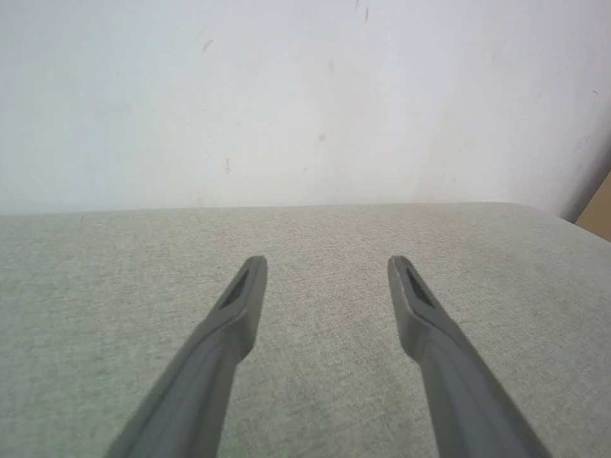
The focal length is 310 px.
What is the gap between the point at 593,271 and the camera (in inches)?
10.48

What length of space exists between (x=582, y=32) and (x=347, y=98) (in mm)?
499

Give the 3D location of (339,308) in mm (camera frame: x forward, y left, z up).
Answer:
(180, -20, -46)

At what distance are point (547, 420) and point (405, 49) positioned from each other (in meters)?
0.41

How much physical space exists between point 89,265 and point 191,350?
15.5cm

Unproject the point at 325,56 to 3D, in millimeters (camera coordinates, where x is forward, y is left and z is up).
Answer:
(358, -23, 202)

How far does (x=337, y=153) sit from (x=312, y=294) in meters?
0.30

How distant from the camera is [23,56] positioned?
0.27 m

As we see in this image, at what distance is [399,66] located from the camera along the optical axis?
40.0 cm

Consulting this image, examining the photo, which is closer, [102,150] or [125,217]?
[125,217]

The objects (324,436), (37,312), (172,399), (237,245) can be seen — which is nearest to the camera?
(172,399)

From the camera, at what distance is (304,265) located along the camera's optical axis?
213mm

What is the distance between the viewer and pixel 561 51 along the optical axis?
501mm

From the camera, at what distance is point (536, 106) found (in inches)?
21.94

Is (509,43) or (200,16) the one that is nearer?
(200,16)

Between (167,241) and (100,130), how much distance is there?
181 mm

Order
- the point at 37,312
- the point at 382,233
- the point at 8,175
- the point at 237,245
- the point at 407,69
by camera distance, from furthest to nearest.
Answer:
the point at 407,69 > the point at 8,175 > the point at 382,233 > the point at 237,245 > the point at 37,312

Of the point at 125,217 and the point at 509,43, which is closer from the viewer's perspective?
the point at 125,217

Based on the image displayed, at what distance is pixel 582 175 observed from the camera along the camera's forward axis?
801 millimetres

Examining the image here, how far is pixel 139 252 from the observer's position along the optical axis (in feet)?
0.68

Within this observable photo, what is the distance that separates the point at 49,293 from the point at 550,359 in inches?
10.72

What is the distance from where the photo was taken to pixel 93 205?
361 millimetres

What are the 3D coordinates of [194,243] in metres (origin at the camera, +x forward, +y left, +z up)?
(0.222, 0.075, -0.010)
